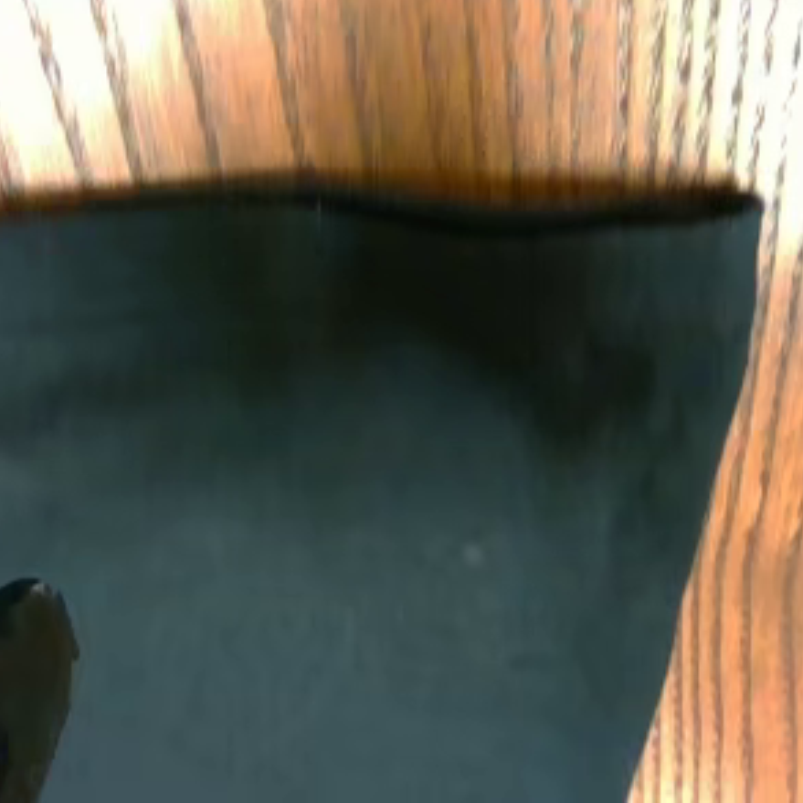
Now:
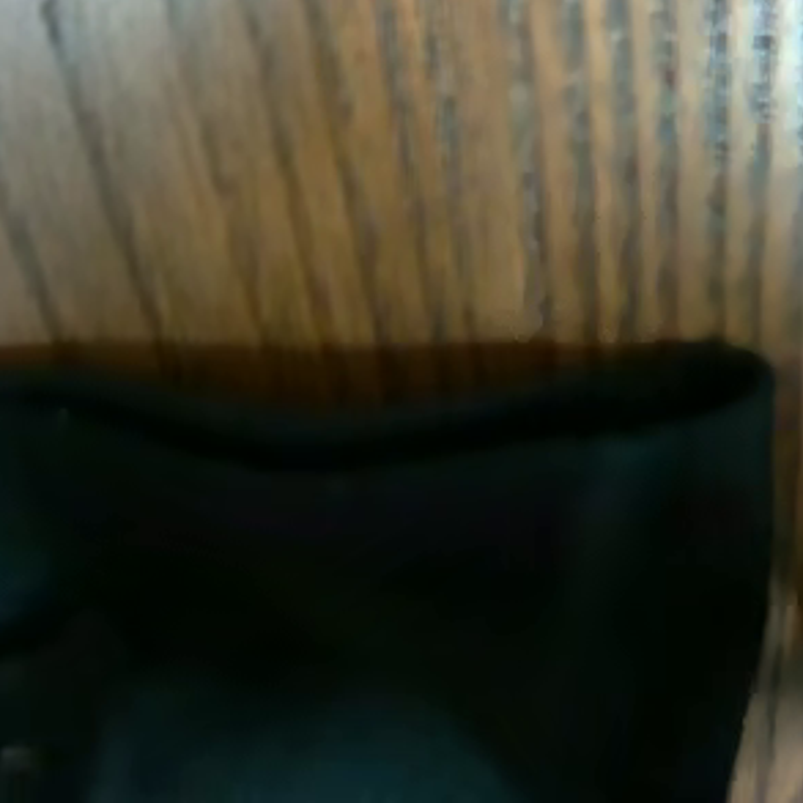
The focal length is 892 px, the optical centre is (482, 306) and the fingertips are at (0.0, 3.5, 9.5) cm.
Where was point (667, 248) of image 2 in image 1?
[702, 122]
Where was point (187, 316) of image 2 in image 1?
[390, 151]
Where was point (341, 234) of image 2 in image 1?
[499, 100]
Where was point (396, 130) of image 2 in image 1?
[544, 32]
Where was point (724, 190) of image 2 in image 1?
[740, 87]
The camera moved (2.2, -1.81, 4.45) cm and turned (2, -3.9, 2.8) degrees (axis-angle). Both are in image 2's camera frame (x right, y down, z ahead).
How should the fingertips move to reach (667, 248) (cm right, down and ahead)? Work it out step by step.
Same point in image 1: (702, 122)
Lens distortion: small
With the camera's turn undone = (702, 122) rotated by (-2, 3.9, -2.8) degrees = (757, 139)
Parallax in y = 139 − 248 = -109 px
Pixels from centre = 139 − 306 = -167 px
Depth = (focal length × move down − pixels from centre × move ahead) ÷ parallax = (892 × (-1.81) − (-167) × 4.45) ÷ (-109) = (-1614.52 − (-743.15)) ÷ (-109) = -871.37 ÷ (-109) = 8.0 cm
Right of the camera = (x − centre x) × depth ÷ focal length = (667 − 482) × 8.0 ÷ 892 = 1.7 cm
Down from the camera = (y − centre y) × depth ÷ focal length = (248 − 306) × 8.0 ÷ 892 = -0.5 cm
From the fingertips = (right, down, depth) − fingertips = (1.7, -0.5, 8.0) − (0.0, 3.5, 9.5) = (1.7, -4.0, -1.5) cm
Between the fingers? no
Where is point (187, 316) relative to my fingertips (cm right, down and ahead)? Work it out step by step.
Same point in image 1: (390, 151)
Lens distortion: small
With the camera's turn undone = (390, 151) rotated by (-2, 3.9, -2.8) degrees = (445, 187)
Parallax in x = 445 − 187 = 258 px
Pixels from centre = 445 − 482 = -37 px
Depth = (focal length × move right − pixels from centre × move ahead) ÷ parallax = (892 × 2.2 − (-37) × 4.45) ÷ 258 = (1962.4 − (-164.65)) ÷ 258 = 2127.05 ÷ 258 = 8.2 cm
Right of the camera = (x − centre x) × depth ÷ focal length = (187 − 482) × 8.2 ÷ 892 = -2.7 cm
Down from the camera = (y − centre y) × depth ÷ focal length = (316 − 306) × 8.2 ÷ 892 = 0.1 cm
From the fingertips = (right, down, depth) − fingertips = (-2.7, 0.1, 8.2) − (0.0, 3.5, 9.5) = (-2.7, -3.4, -1.3) cm
Between the fingers? no
